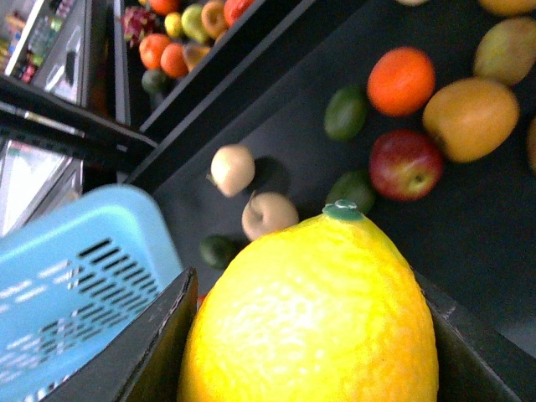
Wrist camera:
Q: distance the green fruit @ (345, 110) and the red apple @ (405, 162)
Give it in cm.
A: approx 13.1 cm
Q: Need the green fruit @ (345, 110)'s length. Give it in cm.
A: Roughly 8.3 cm at its longest.
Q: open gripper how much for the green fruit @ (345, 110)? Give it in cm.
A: Maybe 5.8 cm.
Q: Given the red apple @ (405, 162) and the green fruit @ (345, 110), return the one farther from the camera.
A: The green fruit is deeper.
